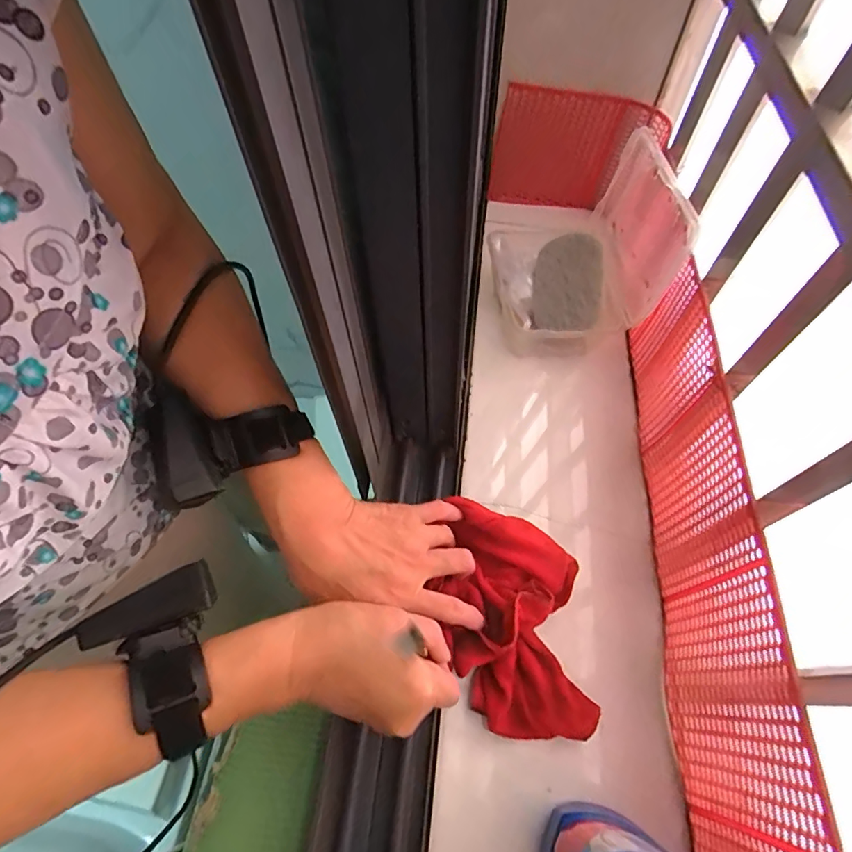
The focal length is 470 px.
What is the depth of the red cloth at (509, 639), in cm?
38.6
